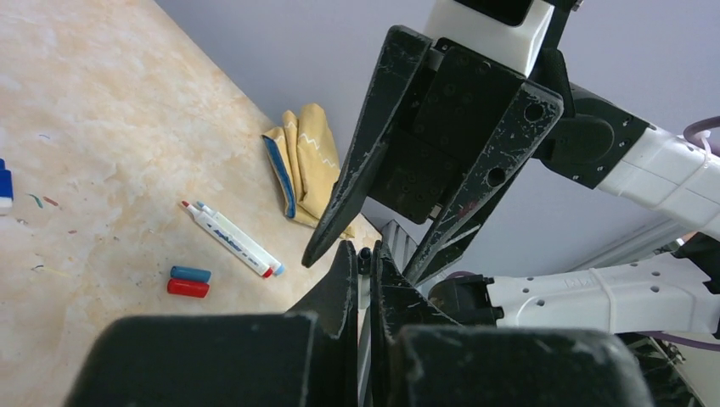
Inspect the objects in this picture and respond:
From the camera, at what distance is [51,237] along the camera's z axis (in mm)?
251

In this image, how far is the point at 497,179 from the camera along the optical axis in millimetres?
172

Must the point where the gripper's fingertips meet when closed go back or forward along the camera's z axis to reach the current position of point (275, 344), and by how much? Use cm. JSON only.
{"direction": "back", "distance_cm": 11.6}

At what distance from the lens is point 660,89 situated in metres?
0.53

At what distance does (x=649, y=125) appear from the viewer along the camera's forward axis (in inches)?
9.92

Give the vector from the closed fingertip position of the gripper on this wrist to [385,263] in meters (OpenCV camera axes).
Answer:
(0.006, -0.001, -0.036)

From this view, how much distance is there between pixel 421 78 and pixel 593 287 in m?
0.30

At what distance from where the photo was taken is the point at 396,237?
26.89 inches

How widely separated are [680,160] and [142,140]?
0.47 m

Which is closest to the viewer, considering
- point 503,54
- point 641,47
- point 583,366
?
point 583,366

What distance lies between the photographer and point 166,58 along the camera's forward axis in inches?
18.45

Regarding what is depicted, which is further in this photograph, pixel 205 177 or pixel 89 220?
pixel 205 177

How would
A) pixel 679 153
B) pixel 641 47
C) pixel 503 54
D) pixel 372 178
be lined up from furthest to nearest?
pixel 641 47
pixel 679 153
pixel 372 178
pixel 503 54

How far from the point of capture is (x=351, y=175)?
17.4cm

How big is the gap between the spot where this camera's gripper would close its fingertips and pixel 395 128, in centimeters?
7.4

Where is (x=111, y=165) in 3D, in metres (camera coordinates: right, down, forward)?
(-0.223, -0.033, 0.319)

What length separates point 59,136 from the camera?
298mm

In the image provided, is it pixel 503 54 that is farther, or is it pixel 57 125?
pixel 57 125

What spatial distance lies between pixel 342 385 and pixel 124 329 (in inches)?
1.33

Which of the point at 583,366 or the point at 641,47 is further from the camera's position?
the point at 641,47

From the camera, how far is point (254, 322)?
0.114ft

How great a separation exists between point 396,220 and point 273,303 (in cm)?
39.2

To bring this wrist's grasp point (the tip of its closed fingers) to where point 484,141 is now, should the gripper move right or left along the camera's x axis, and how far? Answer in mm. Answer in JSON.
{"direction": "right", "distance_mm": 60}

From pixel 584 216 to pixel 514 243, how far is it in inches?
5.06

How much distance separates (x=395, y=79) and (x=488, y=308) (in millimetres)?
276

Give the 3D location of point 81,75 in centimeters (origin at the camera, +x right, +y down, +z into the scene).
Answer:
(-27.6, -12.5, 35.2)

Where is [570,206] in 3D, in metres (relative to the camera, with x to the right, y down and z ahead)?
(0.364, 0.005, 0.650)
